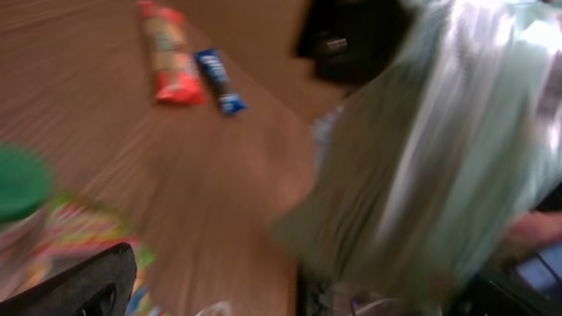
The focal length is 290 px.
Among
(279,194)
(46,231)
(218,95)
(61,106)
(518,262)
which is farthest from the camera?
(518,262)

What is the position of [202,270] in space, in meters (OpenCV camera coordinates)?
(-0.111, 0.157, 0.397)

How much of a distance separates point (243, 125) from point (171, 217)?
32.9cm

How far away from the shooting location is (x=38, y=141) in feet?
1.121

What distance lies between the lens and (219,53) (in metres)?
0.824

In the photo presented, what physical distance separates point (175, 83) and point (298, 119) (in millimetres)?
481

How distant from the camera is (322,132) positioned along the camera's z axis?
39.17 inches

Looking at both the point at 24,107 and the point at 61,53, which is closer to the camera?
the point at 24,107

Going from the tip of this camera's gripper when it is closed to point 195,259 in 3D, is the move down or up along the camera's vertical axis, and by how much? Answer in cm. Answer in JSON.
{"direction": "down", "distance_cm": 10.8}

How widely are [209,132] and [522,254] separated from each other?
140.0cm

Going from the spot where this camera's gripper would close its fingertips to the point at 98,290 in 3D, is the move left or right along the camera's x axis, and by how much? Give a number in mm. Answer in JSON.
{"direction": "left", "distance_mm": 47}

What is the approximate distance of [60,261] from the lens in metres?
0.259

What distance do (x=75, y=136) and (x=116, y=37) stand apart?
0.270m

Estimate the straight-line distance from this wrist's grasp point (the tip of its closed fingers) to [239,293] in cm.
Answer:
36.7

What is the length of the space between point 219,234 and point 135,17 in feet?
1.705

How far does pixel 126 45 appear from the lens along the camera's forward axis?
55.3 centimetres

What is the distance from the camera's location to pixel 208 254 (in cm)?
41.9

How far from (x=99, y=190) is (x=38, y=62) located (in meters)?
0.215

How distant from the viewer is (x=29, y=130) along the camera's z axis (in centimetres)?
34.2

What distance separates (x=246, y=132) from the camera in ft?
2.228

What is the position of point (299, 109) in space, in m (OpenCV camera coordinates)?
(0.060, -0.164, 0.952)

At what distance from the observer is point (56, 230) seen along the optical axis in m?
0.276

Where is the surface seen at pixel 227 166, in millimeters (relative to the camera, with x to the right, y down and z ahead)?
(-106, 15, 563)

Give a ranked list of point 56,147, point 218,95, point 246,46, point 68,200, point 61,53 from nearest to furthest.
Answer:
point 68,200, point 56,147, point 61,53, point 218,95, point 246,46

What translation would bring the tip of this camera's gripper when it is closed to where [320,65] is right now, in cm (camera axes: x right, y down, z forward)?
(1.8, -7.6, 3.5)

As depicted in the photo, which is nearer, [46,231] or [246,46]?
[46,231]

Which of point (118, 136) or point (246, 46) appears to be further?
point (246, 46)
